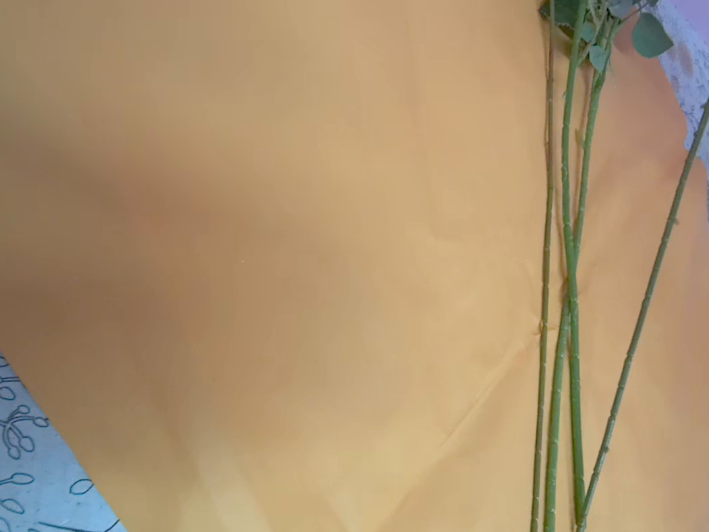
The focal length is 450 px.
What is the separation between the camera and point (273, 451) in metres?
0.18

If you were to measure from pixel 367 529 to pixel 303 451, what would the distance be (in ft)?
0.15

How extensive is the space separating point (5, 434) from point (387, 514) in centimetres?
14.5

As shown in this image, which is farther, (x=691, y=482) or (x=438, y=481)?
(x=691, y=482)

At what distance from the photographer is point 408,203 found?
0.24 m

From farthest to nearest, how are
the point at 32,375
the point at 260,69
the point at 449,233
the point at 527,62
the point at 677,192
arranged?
the point at 677,192
the point at 527,62
the point at 449,233
the point at 260,69
the point at 32,375

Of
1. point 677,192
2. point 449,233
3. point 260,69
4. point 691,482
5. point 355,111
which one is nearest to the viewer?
point 260,69

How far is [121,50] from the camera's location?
177 mm

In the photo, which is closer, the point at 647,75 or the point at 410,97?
the point at 410,97

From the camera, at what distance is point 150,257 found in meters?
0.17

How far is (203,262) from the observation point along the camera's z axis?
0.581 ft

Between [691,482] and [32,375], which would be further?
[691,482]

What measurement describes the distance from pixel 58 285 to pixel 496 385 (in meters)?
0.21

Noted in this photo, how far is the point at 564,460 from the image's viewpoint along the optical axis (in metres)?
0.27

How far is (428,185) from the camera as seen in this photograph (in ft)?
0.81

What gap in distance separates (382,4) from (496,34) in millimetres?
95

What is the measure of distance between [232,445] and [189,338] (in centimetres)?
4.1

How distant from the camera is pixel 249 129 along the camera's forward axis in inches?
7.81

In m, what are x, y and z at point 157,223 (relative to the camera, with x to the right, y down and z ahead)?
(-0.070, -0.013, 0.171)

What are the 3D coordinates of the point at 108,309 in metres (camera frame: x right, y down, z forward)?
(-0.082, 0.015, 0.158)

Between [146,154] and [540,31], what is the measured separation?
0.29m

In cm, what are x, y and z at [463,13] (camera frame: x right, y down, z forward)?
(6.8, -14.5, 29.2)

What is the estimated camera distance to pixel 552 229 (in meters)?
0.30
